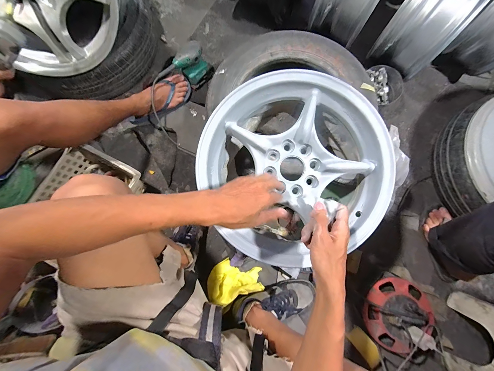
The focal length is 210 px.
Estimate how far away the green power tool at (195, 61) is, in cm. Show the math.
Edge pixels: (179, 49), (209, 79)
Actual size across the view: about 16.3 cm
Size in the image = sqrt((209 - 179)^2 + (79 - 49)^2) = 42 px
Depth = focal length * actual size / size in the image = 210 * 16.3 / 42 = 81.5 cm
